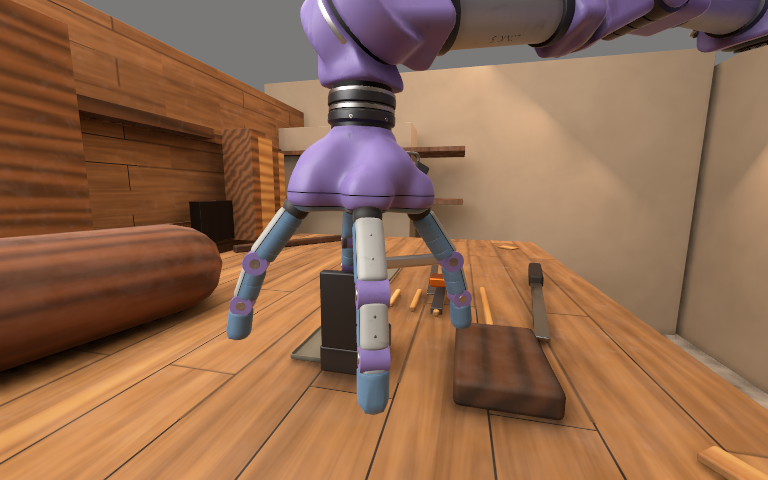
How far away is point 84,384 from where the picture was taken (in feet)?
1.365

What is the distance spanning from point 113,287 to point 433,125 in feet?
7.620

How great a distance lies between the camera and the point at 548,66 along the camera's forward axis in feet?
7.314

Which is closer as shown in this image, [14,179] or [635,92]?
[14,179]

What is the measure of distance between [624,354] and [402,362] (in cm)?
34.6

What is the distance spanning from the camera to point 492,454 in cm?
30.8

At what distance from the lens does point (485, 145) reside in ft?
7.861

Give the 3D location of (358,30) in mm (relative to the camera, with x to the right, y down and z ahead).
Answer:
(-19, -156, 239)

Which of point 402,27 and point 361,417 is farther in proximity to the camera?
point 361,417

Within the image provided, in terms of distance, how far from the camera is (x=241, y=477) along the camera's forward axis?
282 millimetres

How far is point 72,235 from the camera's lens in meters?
0.508

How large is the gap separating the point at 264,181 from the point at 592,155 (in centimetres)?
217.4

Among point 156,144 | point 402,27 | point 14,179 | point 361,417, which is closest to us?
point 402,27

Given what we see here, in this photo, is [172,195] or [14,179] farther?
[172,195]

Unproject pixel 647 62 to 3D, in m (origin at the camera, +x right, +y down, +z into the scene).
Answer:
(1.714, -1.155, 2.096)

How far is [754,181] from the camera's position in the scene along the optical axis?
173.5cm

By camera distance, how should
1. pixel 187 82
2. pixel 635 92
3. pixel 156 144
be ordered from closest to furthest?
pixel 156 144 < pixel 187 82 < pixel 635 92

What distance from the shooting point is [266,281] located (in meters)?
0.895

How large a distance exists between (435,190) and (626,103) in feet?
4.519

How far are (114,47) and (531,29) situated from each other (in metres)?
1.572

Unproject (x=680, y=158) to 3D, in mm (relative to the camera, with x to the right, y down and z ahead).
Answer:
(1959, -538, 2129)

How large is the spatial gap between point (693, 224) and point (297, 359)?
9.222 feet

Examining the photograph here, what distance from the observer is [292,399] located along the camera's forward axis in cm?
38.8
